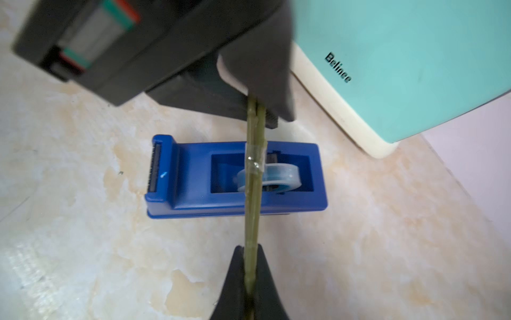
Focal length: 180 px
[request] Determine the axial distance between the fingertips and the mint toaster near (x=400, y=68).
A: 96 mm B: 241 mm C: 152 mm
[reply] C
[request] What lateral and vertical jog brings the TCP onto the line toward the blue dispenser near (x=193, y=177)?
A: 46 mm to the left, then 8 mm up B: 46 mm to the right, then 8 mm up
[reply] A
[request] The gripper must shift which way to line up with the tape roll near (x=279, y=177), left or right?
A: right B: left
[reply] A
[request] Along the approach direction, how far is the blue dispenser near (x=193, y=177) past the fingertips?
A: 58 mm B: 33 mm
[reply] A
